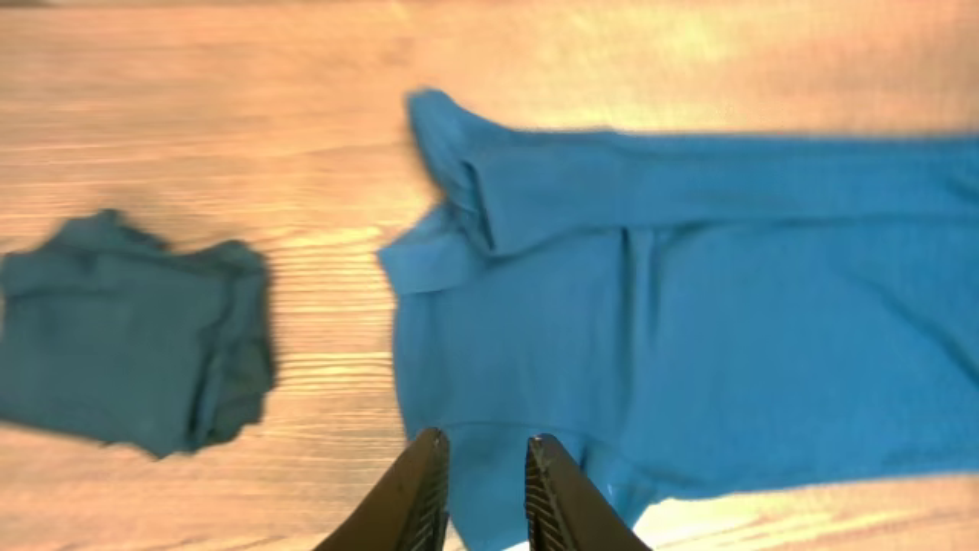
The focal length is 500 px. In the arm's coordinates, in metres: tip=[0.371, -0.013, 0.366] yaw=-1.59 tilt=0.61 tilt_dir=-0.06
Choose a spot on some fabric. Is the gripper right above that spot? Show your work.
Fabric: at (138, 358)
Spot straight below the gripper: (478, 375)
Gap right in the image: about -0.278 m
Gap up in the image: about 0.014 m
Image right, in the arm's axes = (cos(yaw), sin(yaw)) = (cos(-1.59), sin(-1.59)) = (-0.019, -1.000)
Image up, in the arm's axes = (-sin(yaw), cos(yaw)) = (1.000, -0.019)
Move = gap right * image right + gap up * image up = -0.278 * (-0.019, -1.000) + 0.014 * (1.000, -0.019) = (0.019, 0.278) m
Goal = tip + move = (0.371, -0.013) + (0.019, 0.278) = (0.390, 0.265) m
Distance to move = sqrt(0.019^2 + 0.278^2) = 0.279 m
Lined up (within 0.02 m)? 0.279 >= 0.02, so no
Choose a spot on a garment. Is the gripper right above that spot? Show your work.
Garment: at (689, 299)
Spot straight below the gripper: (478, 375)
Gap right in the image: about 0.206 m
Gap up in the image: about 0.074 m
Image right, in the arm's axes = (cos(yaw), sin(yaw)) = (cos(-1.59), sin(-1.59)) = (-0.019, -1.000)
Image up, in the arm's axes = (-sin(yaw), cos(yaw)) = (1.000, -0.019)
Move = gap right * image right + gap up * image up = 0.206 * (-0.019, -1.000) + 0.074 * (1.000, -0.019) = (0.070, -0.207) m
Goal = tip + move = (0.371, -0.013) + (0.070, -0.207) = (0.441, -0.220) m
Distance to move = sqrt(0.070^2 + (-0.207)^2) = 0.219 m
Lined up (within 0.02 m)? 0.219 >= 0.02, so no
